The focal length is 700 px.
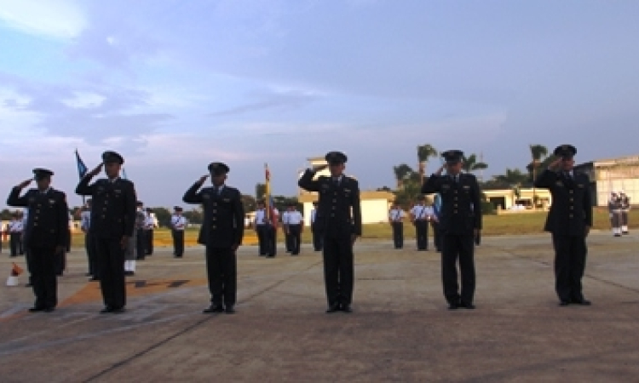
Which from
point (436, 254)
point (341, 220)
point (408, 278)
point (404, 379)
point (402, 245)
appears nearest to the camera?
point (404, 379)

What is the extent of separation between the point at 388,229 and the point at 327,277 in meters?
38.4

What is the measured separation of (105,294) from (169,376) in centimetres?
407

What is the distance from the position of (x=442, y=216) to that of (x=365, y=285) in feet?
10.1

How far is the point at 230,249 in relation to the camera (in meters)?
8.77

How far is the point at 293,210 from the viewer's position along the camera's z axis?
23.9 m

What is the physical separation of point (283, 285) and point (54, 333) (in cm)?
482

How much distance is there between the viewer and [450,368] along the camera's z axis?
203 inches

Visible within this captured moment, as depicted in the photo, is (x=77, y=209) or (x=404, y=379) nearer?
(x=404, y=379)

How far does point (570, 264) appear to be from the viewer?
28.0 ft

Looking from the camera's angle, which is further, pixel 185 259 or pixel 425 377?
pixel 185 259

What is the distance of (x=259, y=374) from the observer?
16.8ft

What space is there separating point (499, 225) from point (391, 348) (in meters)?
38.4

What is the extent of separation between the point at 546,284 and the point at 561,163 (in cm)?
270

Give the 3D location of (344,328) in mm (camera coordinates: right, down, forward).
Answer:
(253, 1383, 7016)

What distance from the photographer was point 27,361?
5930mm

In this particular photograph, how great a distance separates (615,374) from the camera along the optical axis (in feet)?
15.8

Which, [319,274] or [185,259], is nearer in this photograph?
[319,274]

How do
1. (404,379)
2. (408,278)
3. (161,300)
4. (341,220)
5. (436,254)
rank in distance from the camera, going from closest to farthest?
(404,379) → (341,220) → (161,300) → (408,278) → (436,254)

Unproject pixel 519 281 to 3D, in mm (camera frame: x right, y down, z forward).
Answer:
(3193, 1436, 11156)

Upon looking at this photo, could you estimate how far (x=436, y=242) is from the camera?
20.6 meters

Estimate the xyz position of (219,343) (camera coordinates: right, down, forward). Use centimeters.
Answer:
(-92, 140, 642)

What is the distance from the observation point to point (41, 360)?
593cm
